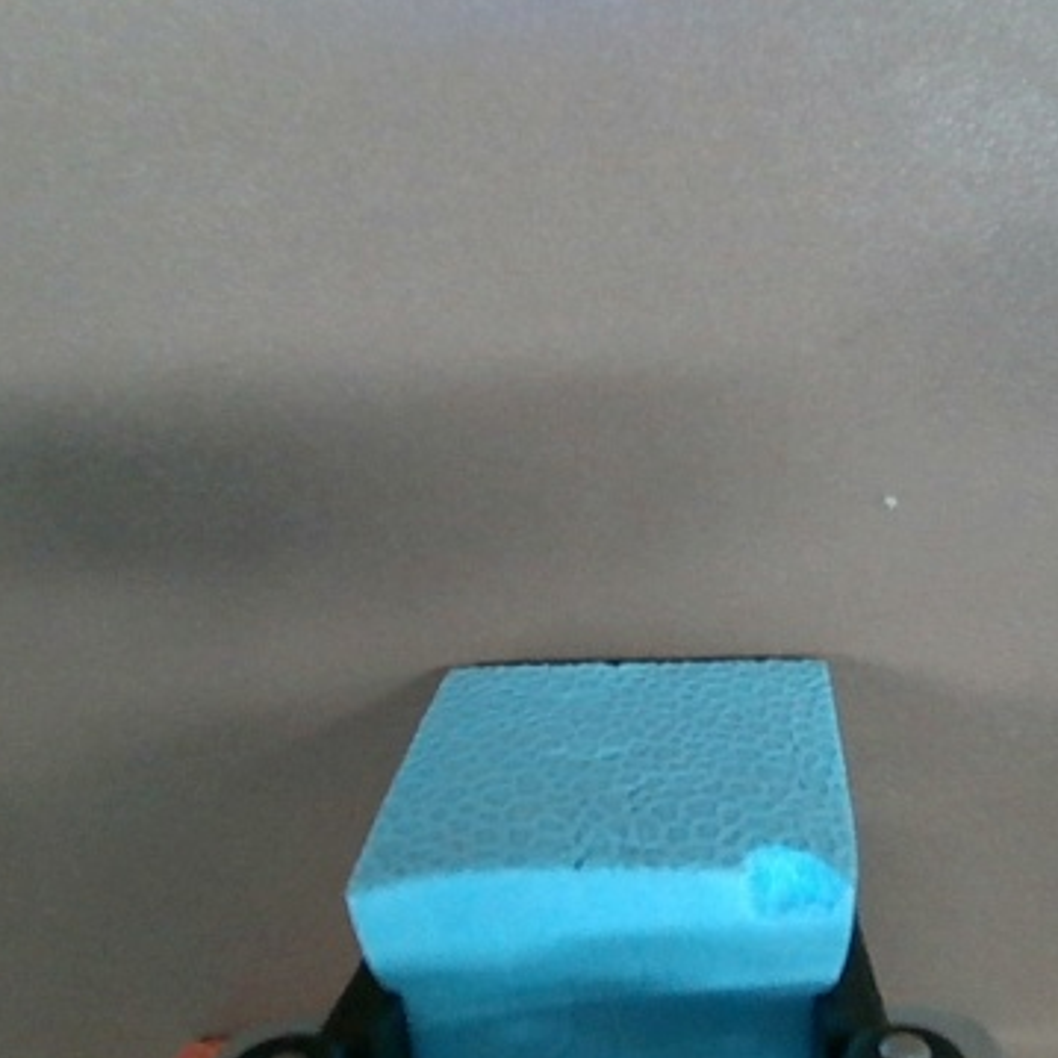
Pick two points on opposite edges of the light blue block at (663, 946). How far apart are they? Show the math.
True size: about 5.2 cm
Endpoints: (361, 946), (847, 946)
Size in pixels = 847 - 361 = 486 px
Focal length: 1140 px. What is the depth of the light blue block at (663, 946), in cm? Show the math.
Depth = focal length * true size / size in pixels = 1140 * 5.2 / 486 = 12.2 cm
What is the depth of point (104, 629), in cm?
18.7
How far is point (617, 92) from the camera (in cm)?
16.5
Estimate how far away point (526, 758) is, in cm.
14.4
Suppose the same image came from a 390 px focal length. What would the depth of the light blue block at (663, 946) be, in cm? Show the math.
Depth = focal length * true size / size in pixels = 390 * 5.2 / 486 = 4.2 cm
